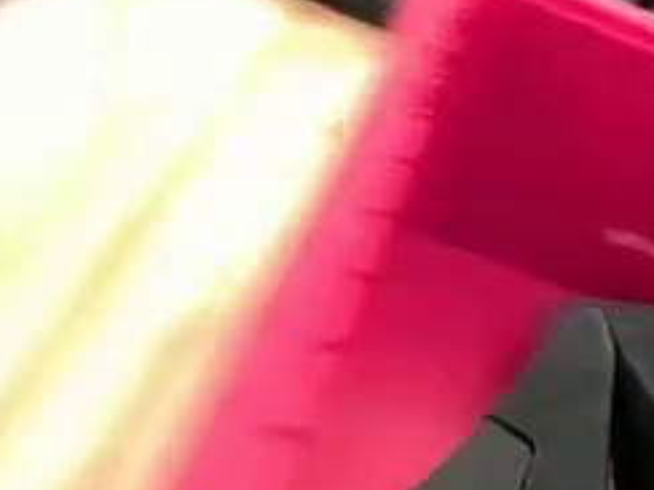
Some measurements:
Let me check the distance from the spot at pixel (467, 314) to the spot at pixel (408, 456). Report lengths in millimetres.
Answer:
Looks like 108 millimetres.
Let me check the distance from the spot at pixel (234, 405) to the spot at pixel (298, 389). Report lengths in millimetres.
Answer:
Looks like 19 millimetres.
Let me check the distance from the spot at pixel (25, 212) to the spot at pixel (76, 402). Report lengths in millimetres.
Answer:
Looks like 133 millimetres.
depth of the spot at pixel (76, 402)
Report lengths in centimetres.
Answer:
It's 47.4 centimetres away.
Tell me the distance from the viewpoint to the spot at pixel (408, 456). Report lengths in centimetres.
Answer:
46.8 centimetres.
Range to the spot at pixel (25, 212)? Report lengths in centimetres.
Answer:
Estimated at 54.9 centimetres.
